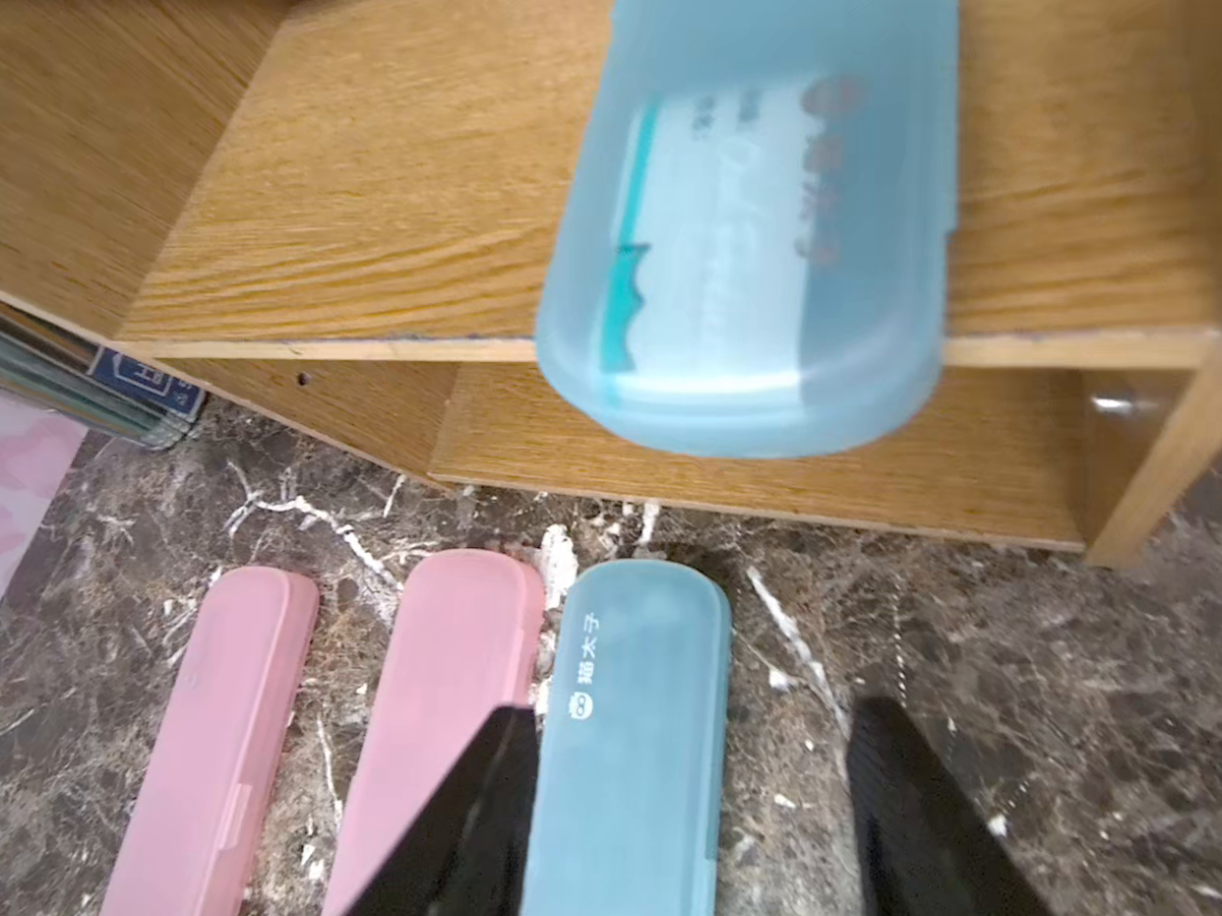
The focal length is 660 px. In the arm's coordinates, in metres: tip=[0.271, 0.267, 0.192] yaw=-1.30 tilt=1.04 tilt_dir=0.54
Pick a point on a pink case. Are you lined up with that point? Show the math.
Pink case: pixel (184, 864)
Going straight down, the gripper lands at: (881, 766)
Gap right in the image ~ -0.325 m
Gap up in the image ~ -0.042 m
Image right, in the arm's axes = (cos(yaw), sin(yaw)) = (cos(-1.30), sin(-1.30)) = (0.267, -0.964)
Image up, in the arm's axes = (-sin(yaw), cos(yaw)) = (0.964, 0.267)
Move = gap right * image right + gap up * image up = -0.325 * (0.267, -0.964) + (-0.042) * (0.964, 0.267) = (-0.127, 0.302) m
Goal = tip + move = (0.271, 0.267) + (-0.127, 0.302) = (0.144, 0.569) m
Length of the move = sqrt((-0.127)**2 + 0.302**2) = 0.328 m
Lined up (within 0.02 m)? 0.328 >= 0.02, so no
